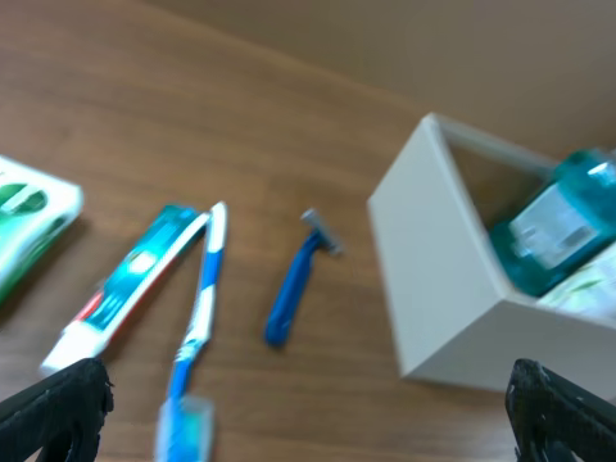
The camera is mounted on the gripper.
(1) How should I move, left or right, to get my gripper in line with the bottle at <596, 199>?
Solution: right
(2) how far till the fingertips are even with the bottle at <596, 199>
Solution: 0.253 metres
